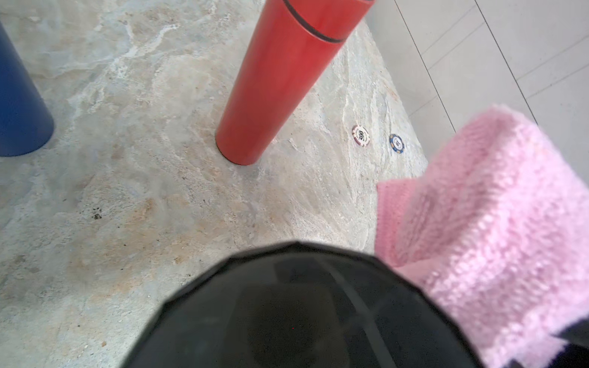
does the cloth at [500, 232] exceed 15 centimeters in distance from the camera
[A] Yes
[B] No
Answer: [B] No
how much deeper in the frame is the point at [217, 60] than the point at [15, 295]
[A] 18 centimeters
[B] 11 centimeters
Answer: [A] 18 centimeters
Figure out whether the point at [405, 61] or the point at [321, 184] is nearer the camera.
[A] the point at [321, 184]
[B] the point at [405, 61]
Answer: [A] the point at [321, 184]
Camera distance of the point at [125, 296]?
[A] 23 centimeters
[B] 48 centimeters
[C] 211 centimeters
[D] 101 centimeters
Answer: [A] 23 centimeters
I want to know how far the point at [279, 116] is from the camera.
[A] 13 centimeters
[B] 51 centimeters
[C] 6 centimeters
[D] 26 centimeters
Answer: [D] 26 centimeters
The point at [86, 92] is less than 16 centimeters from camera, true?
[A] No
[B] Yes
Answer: [A] No
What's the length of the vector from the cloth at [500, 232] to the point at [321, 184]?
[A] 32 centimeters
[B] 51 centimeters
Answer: [A] 32 centimeters
